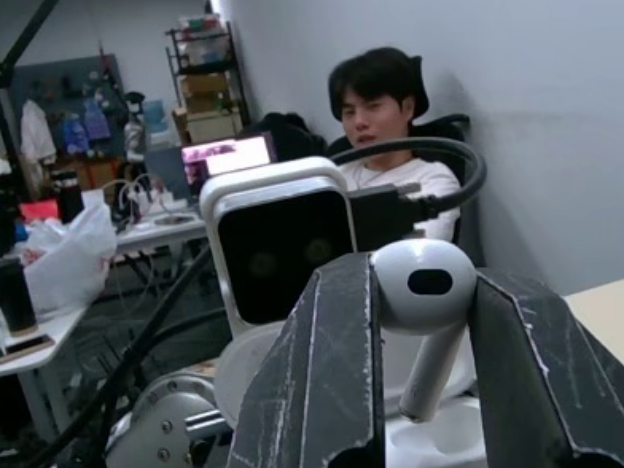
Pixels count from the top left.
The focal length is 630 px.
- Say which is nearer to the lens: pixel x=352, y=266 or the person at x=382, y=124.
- pixel x=352, y=266
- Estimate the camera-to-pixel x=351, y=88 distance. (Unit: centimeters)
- 132.6 cm
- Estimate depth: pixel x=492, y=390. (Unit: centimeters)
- 8.3 cm
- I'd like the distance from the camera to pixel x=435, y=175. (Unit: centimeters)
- 124.7 cm
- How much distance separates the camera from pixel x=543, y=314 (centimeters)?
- 7.4 cm
